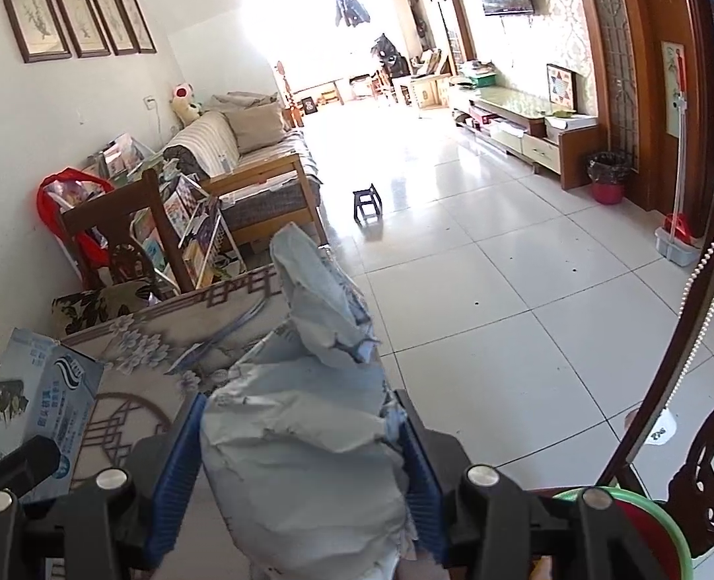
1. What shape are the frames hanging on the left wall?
The frames on the left wall are rectangular.
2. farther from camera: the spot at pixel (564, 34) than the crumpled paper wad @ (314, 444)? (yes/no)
yes
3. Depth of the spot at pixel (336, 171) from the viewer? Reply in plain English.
The spot at pixel (336, 171) sits about 3.41 m away.
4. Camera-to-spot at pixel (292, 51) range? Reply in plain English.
That's 4.48 m.
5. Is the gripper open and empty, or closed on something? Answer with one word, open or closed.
Closed
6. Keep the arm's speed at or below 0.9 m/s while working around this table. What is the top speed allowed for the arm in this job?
The arm may move at up to 0.9 m/s.
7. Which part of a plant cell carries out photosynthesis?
The chloroplast
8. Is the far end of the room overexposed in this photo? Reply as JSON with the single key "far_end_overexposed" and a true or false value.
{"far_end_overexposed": true}
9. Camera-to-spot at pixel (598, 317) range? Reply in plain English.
1.43 m from the camera.
